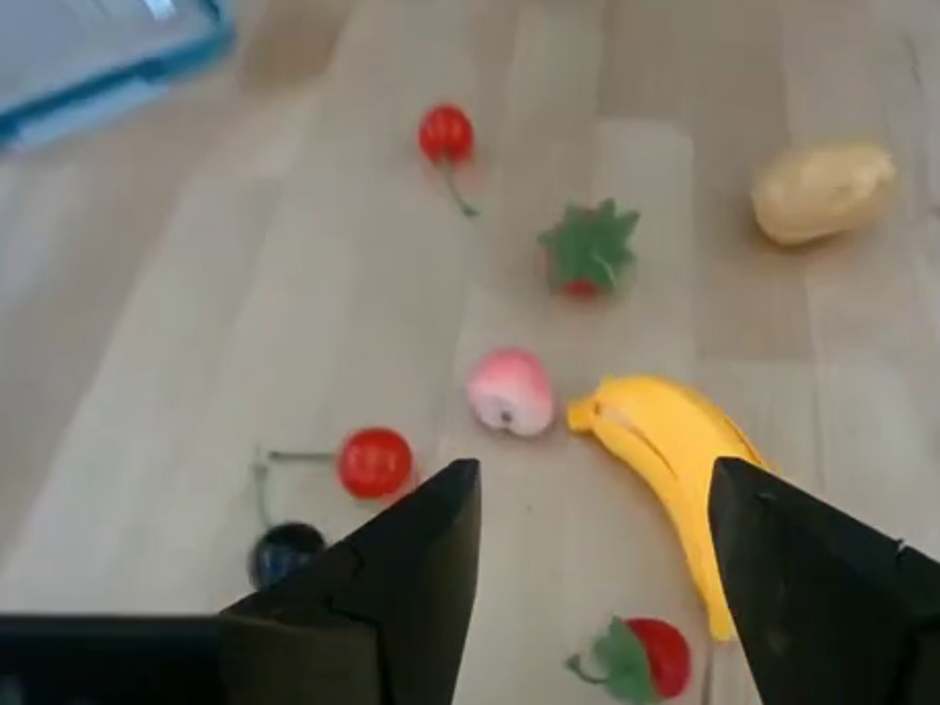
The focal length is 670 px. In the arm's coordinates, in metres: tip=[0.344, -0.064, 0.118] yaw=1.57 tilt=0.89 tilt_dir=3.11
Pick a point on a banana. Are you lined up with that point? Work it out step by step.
Banana: pixel (659, 424)
Where the gripper would land, going straight down: (539, 631)
Error right in the image: about 0.038 m
Error up in the image: about 0.059 m
Image right, in the arm's axes = (cos(yaw), sin(yaw)) = (cos(1.57), sin(1.57)) = (0.001, 1.000)
Image up, in the arm's axes = (-sin(yaw), cos(yaw)) = (-1.000, 0.001)
Move = error right * image right + error up * image up = 0.038 * (0.001, 1.000) + 0.059 * (-1.000, 0.001) = (-0.059, 0.038) m
Goal = tip + move = (0.344, -0.064) + (-0.059, 0.038) = (0.285, -0.026) m
Length of the move = sqrt((-0.059)^2 + 0.038^2) = 0.070 m
Lined up (within 0.02 m)? 0.070 >= 0.02, so no
